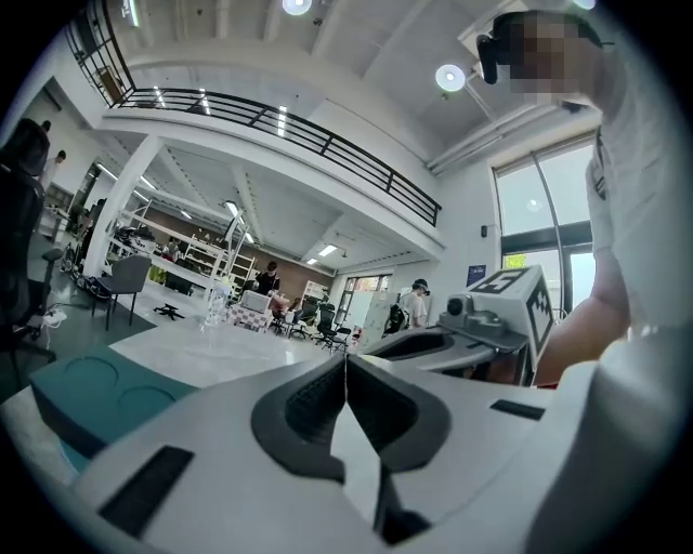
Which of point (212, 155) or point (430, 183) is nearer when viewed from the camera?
point (212, 155)

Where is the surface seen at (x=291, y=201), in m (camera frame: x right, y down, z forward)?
(-1.017, -1.430, 2.936)

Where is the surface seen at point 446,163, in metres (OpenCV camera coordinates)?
(2.346, -2.567, 2.970)

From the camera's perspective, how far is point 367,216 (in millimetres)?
2296

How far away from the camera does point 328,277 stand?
600.1 centimetres

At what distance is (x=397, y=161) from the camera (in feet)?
9.779

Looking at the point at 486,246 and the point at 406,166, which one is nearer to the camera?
the point at 486,246

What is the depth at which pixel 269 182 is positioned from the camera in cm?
249.0

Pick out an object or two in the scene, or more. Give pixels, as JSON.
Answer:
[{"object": "teal lid", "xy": [81, 392]}]

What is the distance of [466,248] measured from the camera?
238.4 centimetres

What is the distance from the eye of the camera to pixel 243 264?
529.4cm

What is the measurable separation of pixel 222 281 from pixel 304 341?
4.014 metres

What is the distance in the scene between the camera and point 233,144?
5.115ft

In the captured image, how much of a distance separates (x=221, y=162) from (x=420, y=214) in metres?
3.875

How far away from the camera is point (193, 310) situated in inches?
60.47

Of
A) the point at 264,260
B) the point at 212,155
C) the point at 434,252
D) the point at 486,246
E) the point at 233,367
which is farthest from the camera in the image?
the point at 264,260

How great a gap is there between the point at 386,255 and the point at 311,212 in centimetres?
224.0

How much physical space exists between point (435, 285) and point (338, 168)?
2.527m
